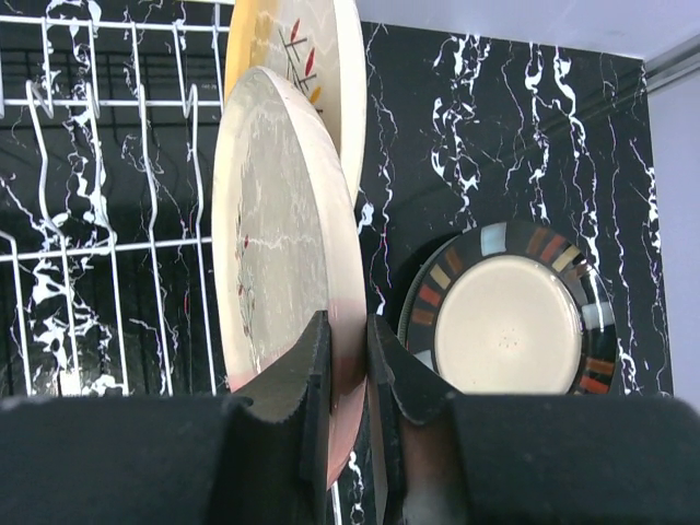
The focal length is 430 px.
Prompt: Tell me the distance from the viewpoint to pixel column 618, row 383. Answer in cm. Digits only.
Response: 46.0

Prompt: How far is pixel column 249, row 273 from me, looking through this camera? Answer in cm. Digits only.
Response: 25.0

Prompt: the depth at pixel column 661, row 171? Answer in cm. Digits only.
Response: 50.2

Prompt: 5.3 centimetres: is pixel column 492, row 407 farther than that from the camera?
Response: No

